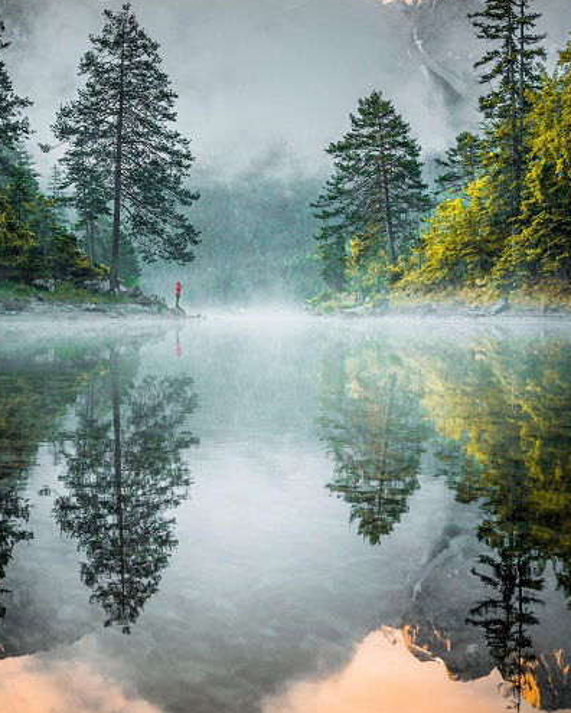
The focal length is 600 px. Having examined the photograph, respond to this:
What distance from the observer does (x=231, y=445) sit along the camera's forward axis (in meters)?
5.89

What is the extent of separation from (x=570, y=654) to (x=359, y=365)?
11886mm

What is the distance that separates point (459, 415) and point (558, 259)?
2729 cm

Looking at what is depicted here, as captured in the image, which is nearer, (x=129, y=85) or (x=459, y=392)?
(x=459, y=392)

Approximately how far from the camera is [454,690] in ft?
7.10

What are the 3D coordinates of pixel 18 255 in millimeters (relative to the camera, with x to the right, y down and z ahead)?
(-14802, -5612, 32593)

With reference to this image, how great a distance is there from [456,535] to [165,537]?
1.67 m

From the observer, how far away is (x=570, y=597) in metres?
2.73

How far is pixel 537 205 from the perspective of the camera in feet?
106

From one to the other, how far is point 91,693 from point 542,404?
699 cm

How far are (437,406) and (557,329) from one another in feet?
66.5

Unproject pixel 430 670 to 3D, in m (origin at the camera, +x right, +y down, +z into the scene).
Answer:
(0.53, 1.14, 2.31)

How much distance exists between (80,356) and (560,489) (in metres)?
13.4

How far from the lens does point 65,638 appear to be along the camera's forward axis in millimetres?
2493

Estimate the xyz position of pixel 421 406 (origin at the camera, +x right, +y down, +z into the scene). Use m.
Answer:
(1.81, 0.65, 8.14)

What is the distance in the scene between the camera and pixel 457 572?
3118mm

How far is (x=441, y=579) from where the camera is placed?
3043 mm

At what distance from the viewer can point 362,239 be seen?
5208cm

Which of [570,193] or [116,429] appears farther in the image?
[570,193]

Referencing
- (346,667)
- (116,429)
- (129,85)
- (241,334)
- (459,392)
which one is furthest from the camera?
(129,85)

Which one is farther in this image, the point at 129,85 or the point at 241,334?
the point at 129,85

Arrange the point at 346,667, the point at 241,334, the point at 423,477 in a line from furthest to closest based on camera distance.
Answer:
the point at 241,334 > the point at 423,477 > the point at 346,667

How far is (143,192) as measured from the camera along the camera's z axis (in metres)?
39.1
